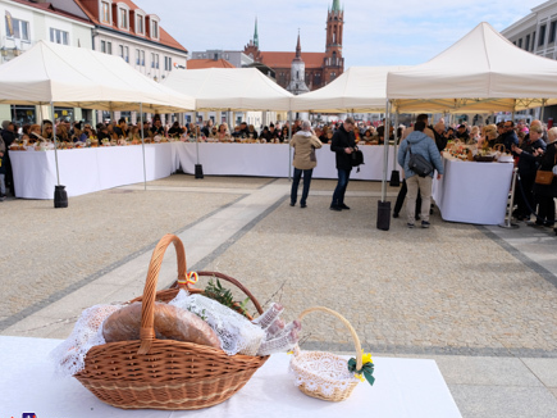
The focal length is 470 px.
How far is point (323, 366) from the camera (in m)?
1.777
